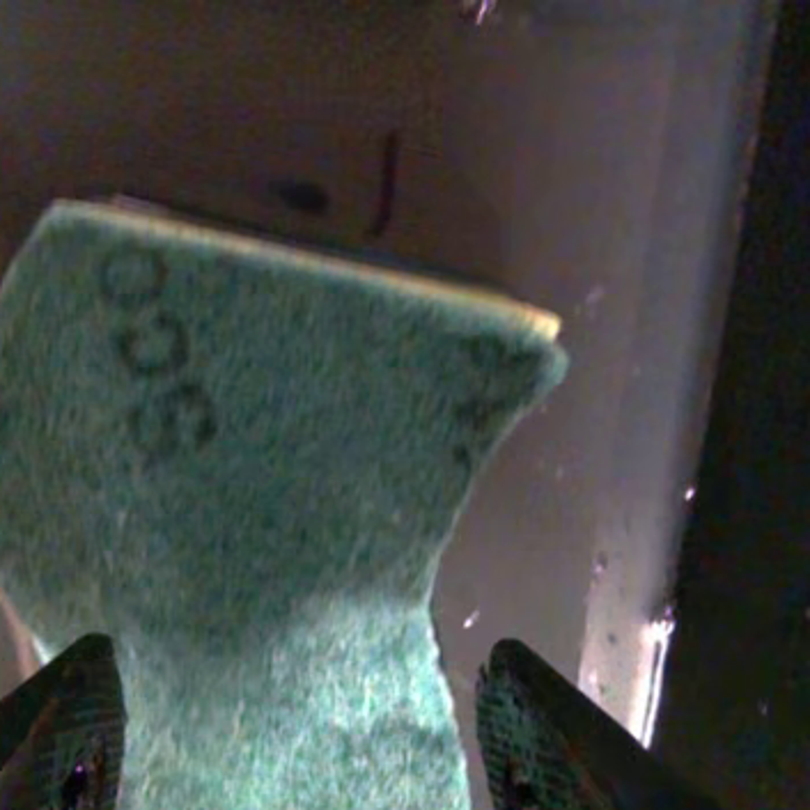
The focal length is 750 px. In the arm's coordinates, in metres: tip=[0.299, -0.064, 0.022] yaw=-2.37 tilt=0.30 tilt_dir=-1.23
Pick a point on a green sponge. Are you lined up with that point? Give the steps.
Green sponge: pixel (248, 480)
Spot straight below the gripper: (284, 642)
Offset right in the image ≈ -0.005 m
Offset up in the image ≈ 0.023 m
Image right, in the arm's axes = (cos(yaw), sin(yaw)) = (cos(-2.37), sin(-2.37)) = (-0.717, -0.697)
Image up, in the arm's axes = (-sin(yaw), cos(yaw)) = (0.697, -0.717)
Move = offset right · image right + offset up · image up = -0.005 · (-0.717, -0.697) + 0.023 · (0.697, -0.717) = (0.020, -0.013) m
Target = tip + move = (0.299, -0.064) + (0.020, -0.013) = (0.319, -0.077) m
Length of the move = √(0.020² + (-0.013)²) = 0.024 m
Lined up (within 0.02 m)? 0.024 ≥ 0.02, so no
